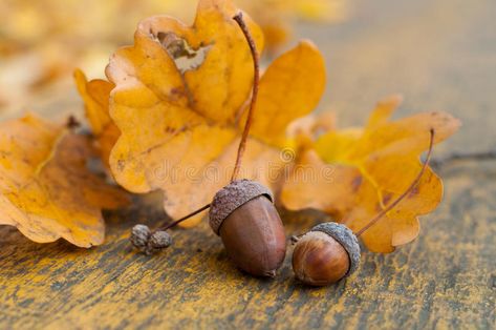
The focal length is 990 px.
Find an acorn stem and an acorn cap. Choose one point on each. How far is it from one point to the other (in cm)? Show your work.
Acorn stem: at (254, 91), depth ≈ 29.8 cm
Acorn cap: at (234, 200), depth ≈ 28.3 cm
Difference in the image plane ≈ 3.2 cm
Depth difference = 29.8 - 28.3 = 1.5 cm
Straight-line distance = sqrt(difference in the image plane^2 + depth difference^2) = sqrt(3.2^2 + 1.5^2) = 3.5 cm
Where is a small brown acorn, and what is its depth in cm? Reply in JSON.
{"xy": [249, 227], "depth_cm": 27.9}
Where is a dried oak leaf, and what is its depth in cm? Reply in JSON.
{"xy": [371, 174], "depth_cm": 31.8}
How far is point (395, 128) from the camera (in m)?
0.32
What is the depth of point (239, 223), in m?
0.28
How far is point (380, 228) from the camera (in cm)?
29.3
